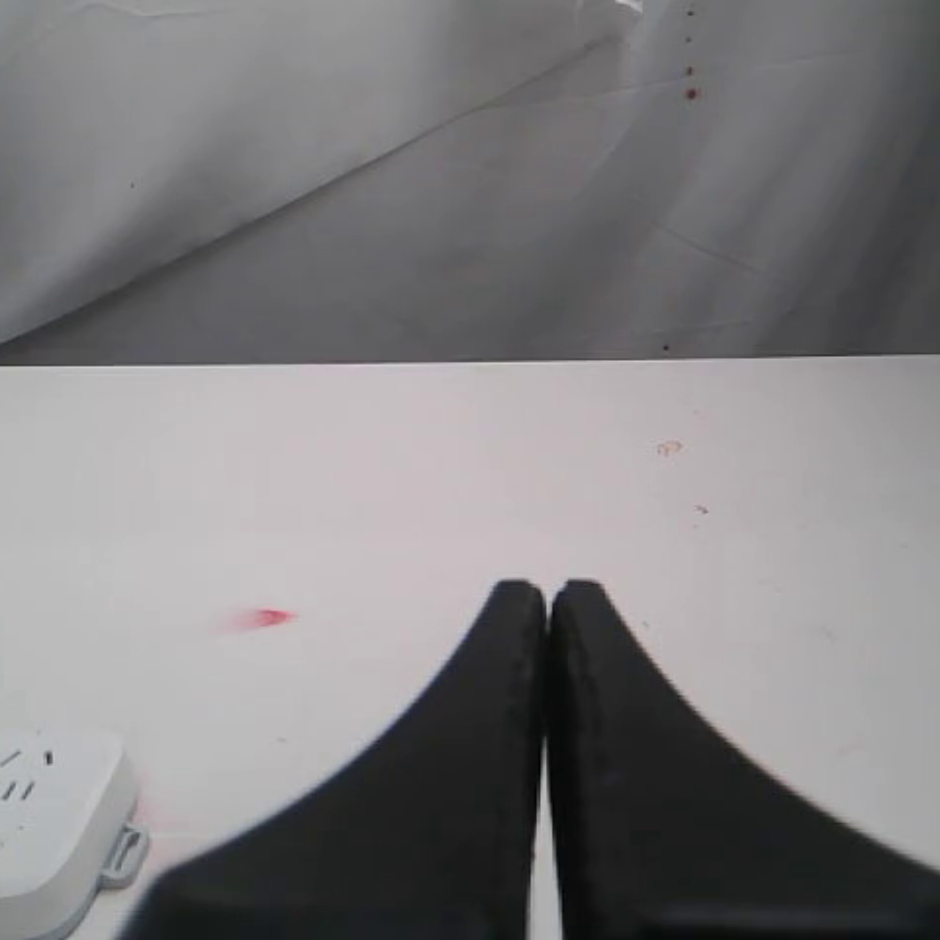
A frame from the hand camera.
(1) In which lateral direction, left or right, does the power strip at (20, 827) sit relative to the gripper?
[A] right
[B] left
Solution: [B]
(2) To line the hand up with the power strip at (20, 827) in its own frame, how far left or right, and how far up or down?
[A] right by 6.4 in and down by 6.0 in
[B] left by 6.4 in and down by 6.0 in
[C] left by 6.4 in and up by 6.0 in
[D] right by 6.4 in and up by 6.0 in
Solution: [B]
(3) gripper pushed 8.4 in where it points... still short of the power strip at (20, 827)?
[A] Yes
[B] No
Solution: [B]
